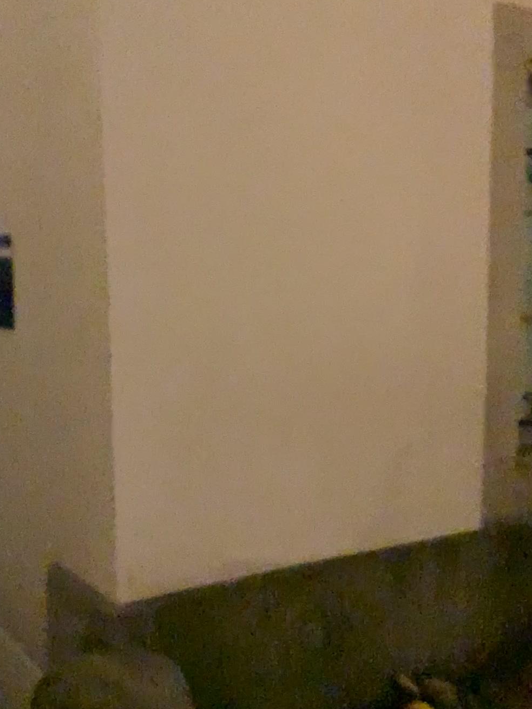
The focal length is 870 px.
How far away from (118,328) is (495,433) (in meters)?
1.29

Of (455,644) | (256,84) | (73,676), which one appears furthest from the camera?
(455,644)

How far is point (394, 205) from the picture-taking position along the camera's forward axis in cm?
240

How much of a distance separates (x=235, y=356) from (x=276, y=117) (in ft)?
2.01

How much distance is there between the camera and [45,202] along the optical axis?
7.71 feet

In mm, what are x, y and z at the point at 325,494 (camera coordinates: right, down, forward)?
(161, 380, 2390)

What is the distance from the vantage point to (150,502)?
7.01 feet

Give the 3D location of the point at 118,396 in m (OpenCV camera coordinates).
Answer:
(-0.35, 0.10, 2.06)

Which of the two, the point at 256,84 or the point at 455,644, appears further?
the point at 455,644

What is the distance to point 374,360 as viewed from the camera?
2418mm

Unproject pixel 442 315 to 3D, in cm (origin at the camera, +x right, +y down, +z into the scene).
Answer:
(51, -11, 252)

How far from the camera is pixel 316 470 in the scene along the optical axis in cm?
237

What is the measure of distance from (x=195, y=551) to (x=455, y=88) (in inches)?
57.5

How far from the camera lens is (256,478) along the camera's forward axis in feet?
7.48

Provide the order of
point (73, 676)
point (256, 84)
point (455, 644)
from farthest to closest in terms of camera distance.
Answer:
point (455, 644)
point (256, 84)
point (73, 676)

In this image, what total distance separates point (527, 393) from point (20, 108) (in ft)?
6.25

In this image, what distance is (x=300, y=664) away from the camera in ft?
7.77

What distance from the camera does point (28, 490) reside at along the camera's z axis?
102 inches

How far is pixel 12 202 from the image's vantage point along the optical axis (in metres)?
2.55

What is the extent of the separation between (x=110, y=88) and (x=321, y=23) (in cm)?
61

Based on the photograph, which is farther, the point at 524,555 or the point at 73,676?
the point at 524,555

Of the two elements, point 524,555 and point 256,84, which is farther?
point 524,555

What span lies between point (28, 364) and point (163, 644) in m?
0.89
